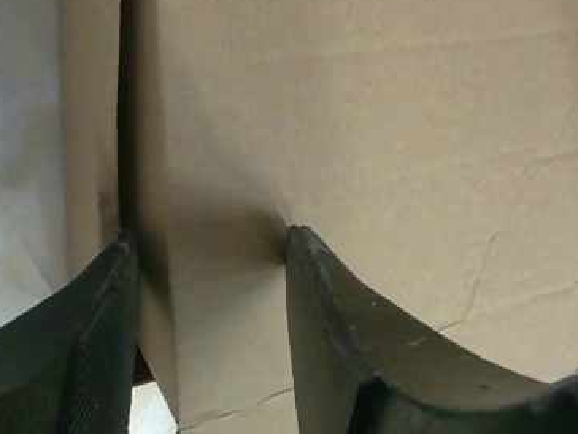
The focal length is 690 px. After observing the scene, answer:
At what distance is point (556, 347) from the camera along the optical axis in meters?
0.226

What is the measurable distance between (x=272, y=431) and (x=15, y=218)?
80 millimetres

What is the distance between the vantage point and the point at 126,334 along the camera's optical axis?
114 millimetres

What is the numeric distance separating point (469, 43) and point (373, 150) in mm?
38

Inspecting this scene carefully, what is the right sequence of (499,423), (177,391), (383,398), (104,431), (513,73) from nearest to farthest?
1. (499,423)
2. (383,398)
3. (104,431)
4. (177,391)
5. (513,73)

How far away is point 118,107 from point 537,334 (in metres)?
0.148

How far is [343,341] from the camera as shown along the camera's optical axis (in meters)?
0.091

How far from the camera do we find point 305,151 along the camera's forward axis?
0.495 feet

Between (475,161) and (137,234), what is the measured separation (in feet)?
0.300

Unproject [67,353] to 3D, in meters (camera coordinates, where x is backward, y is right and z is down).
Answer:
(-0.081, -0.026, 0.016)

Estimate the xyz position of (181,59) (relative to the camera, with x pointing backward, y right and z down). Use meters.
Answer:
(-0.128, -0.021, -0.030)

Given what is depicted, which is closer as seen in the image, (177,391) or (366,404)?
(366,404)

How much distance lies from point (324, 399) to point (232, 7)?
0.075 metres

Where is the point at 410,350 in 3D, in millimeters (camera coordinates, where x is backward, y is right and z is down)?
(-89, 15, 16)

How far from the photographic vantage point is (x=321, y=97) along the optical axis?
0.149 metres

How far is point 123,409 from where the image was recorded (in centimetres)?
11.5

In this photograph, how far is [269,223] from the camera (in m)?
0.150

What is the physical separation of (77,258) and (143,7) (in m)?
0.071

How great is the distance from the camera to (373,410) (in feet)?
0.235

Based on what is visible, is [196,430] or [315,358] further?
[196,430]

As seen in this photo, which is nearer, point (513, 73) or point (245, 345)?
point (245, 345)

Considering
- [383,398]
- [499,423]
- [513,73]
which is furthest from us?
[513,73]

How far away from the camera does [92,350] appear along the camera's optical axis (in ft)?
0.291
